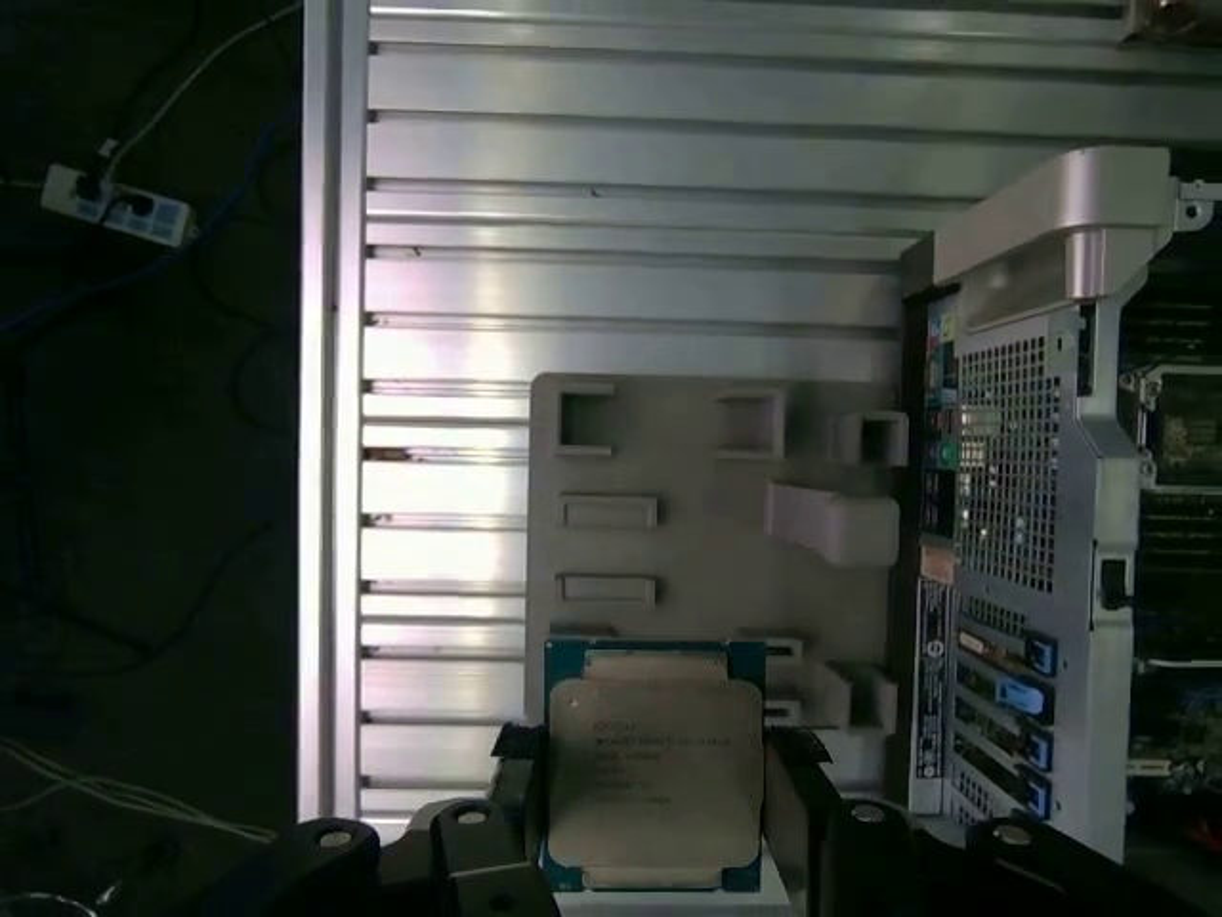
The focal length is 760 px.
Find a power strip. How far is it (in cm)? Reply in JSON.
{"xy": [163, 220], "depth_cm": 122.4}
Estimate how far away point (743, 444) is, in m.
0.45
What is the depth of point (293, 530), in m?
1.27
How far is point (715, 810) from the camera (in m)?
0.14
